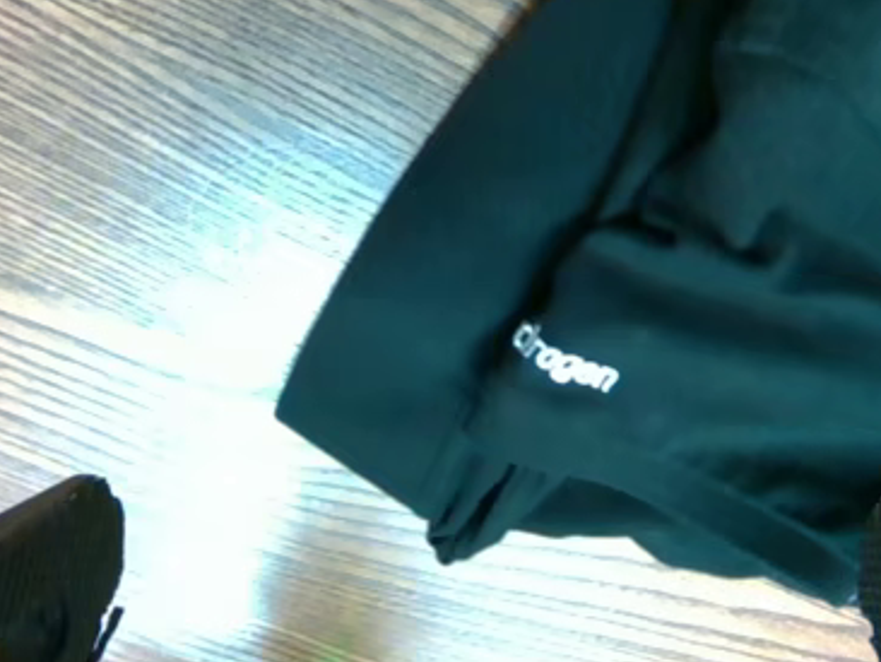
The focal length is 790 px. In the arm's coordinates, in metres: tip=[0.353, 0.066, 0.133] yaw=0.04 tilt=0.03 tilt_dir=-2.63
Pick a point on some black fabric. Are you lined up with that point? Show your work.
Black fabric: pixel (778, 179)
Going straight down, the gripper lands at: (508, 137)
Gap right in the image ≈ 0.070 m
Gap up in the image ≈ -0.003 m
Image right, in the arm's axes = (cos(yaw), sin(yaw)) = (cos(0.04), sin(0.04)) = (0.999, 0.040)
Image up, in the arm's axes = (-sin(yaw), cos(yaw)) = (-0.040, 0.999)
Move = gap right * image right + gap up * image up = 0.070 * (0.999, 0.040) + (-0.003) * (-0.040, 0.999) = (0.070, 0.000) m
Goal = tip + move = (0.353, 0.066) + (0.070, 0.000) = (0.423, 0.066) m
Length of the move = sqrt(0.070^2 + 0.000^2) = 0.070 m
Lined up (within 0.02 m)? 0.070 >= 0.02, so no
